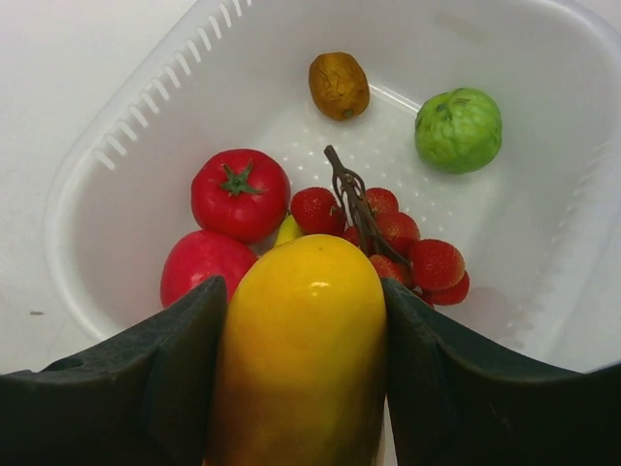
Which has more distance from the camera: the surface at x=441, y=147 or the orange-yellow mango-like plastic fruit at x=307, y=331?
The farther one is the surface at x=441, y=147.

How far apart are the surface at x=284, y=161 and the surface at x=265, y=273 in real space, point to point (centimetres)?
Roughly 30.2 centimetres in a straight line.

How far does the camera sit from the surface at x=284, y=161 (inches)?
Close to 15.9 inches.

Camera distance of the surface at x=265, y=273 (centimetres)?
Close to 11.4 centimetres.

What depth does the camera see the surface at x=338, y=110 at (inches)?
15.3 inches from the camera.

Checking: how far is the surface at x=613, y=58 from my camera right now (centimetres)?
The surface at x=613, y=58 sits about 26.7 centimetres away.

